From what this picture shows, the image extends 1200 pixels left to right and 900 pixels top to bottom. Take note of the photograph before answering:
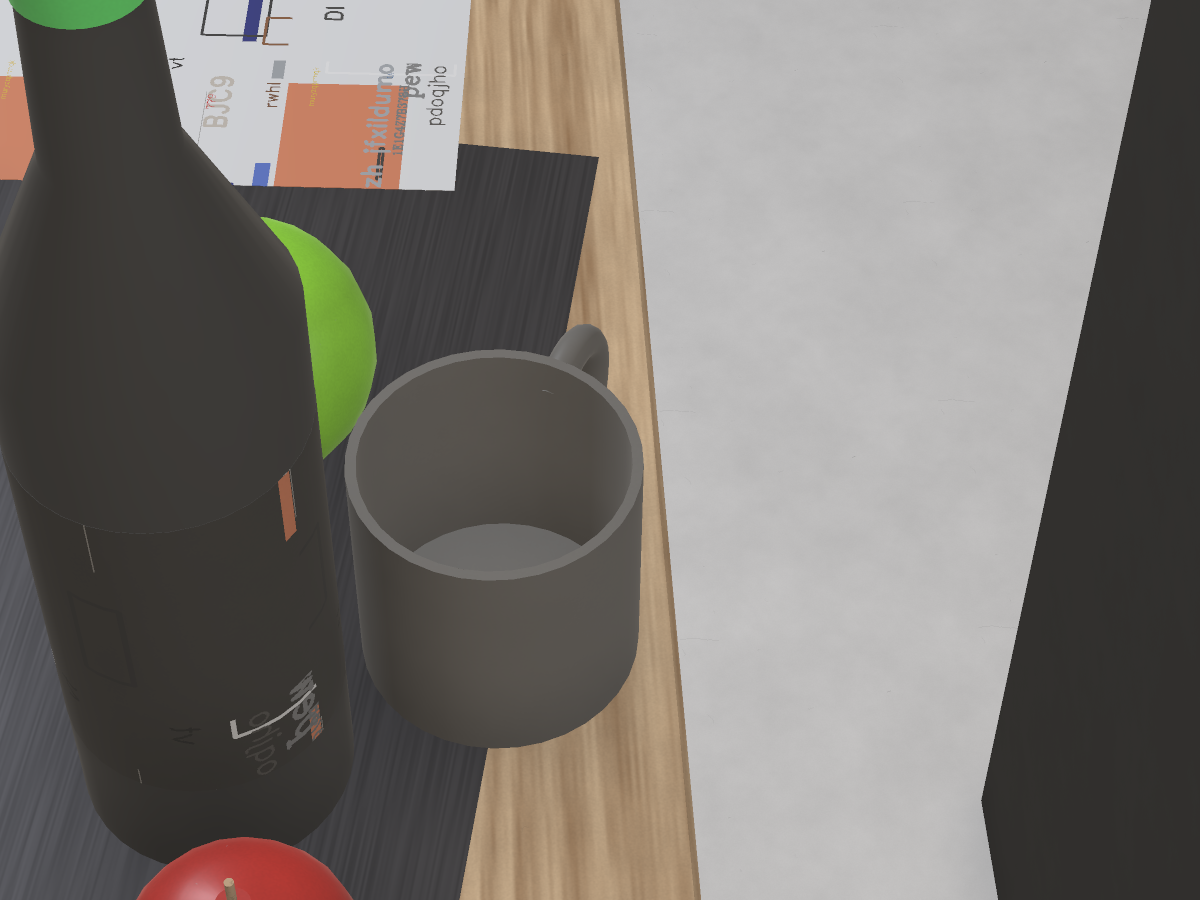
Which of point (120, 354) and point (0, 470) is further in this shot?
point (0, 470)

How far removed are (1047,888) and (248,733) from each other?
0.921 m

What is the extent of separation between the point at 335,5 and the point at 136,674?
1.207 feet

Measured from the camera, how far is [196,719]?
691 millimetres

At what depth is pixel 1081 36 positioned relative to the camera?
2207 mm

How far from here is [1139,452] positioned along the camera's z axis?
1283 mm

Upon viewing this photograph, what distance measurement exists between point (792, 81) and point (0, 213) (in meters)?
1.329

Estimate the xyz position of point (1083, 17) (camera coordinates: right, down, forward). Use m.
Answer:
(0.394, -0.353, 2.222)

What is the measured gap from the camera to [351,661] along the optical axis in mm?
792

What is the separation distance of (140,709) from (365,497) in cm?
10.3

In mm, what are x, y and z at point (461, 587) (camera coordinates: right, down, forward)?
(-36, 36, 716)

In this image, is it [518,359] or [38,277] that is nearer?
[38,277]

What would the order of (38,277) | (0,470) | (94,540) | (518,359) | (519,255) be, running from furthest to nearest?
(519,255) > (0,470) > (518,359) > (94,540) > (38,277)

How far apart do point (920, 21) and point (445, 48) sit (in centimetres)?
131.2

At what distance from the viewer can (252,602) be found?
26.16 inches

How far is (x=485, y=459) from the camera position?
0.796m

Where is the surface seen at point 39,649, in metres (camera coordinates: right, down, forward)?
(-0.163, 0.058, 0.794)

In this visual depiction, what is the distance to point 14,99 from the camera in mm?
943

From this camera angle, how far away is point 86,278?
0.588 meters

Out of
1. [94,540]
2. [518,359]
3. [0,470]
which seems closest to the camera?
[94,540]

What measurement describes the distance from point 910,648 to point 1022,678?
232 mm

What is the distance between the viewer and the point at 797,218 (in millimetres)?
2073
